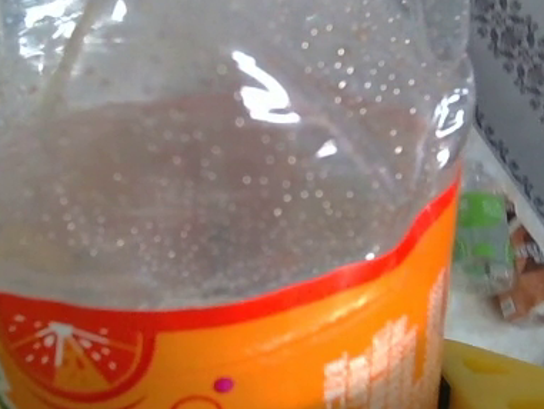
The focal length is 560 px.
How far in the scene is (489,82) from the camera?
0.784 m

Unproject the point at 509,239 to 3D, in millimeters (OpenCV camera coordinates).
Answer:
(249, 36, 607)

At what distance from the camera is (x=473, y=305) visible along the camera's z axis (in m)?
0.626

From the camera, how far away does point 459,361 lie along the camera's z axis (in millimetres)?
84

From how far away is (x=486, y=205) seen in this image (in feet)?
1.984

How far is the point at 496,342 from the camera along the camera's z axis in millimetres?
621

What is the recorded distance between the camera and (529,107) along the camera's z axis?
2.490 ft

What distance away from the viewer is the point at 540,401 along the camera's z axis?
0.074 m

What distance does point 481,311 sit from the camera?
62.8cm

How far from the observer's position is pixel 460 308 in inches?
24.25
